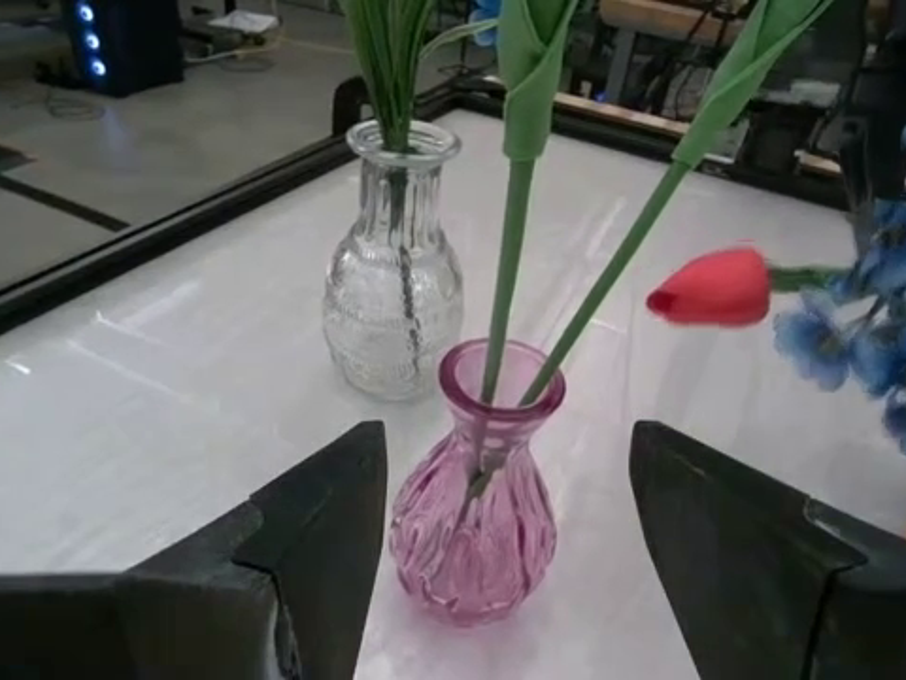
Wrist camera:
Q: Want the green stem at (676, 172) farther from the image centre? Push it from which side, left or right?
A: left
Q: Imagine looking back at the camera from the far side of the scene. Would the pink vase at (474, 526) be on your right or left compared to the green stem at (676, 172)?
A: right
